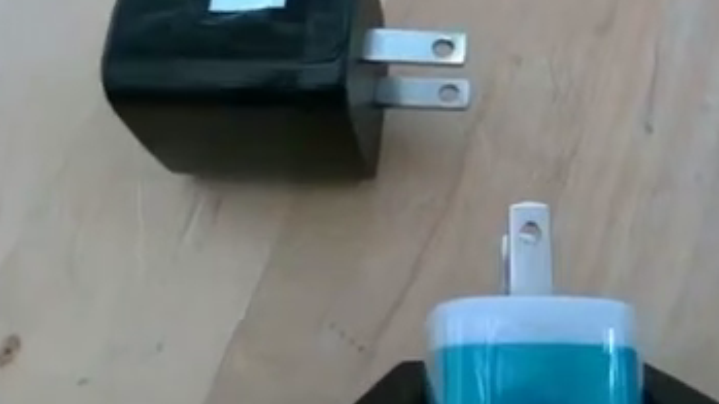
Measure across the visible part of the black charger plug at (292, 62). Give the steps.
Physical span ≈ 5.4 cm
Edge pixels: (101, 62), (464, 62)
Span in the image = 464 − 101 = 363 px
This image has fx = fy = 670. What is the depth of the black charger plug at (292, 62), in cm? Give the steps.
Depth = focal length × physical span / span in the image = 670 × 5.4 / 363 = 10.0 cm
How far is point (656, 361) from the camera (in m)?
0.112
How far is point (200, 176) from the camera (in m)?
0.126
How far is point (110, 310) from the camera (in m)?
0.118
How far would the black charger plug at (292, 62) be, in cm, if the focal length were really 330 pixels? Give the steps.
Depth = focal length × physical span / span in the image = 330 × 5.4 / 363 = 4.9 cm
